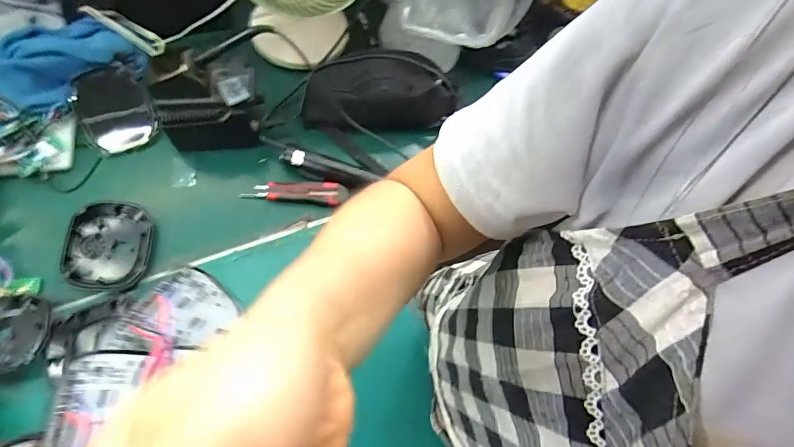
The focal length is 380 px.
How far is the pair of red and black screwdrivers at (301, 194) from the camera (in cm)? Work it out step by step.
Edge pixels: (254, 187), (349, 196)
Real span ≈ 16.2 cm
Span in the image = √((349 − 254)² + (196 − 187)²) = 95 px
Distance from the camera = focal length × real span ÷ span in the image = 380 × 16.2 ÷ 95 = 64.8 cm
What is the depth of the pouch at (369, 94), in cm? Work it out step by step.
Edge pixels: (305, 89), (456, 89)
Real span ≈ 26.7 cm
Span in the image = 456 − 305 = 151 px
Distance from the camera = focal length × real span ÷ span in the image = 380 × 26.7 ÷ 151 = 67.2 cm
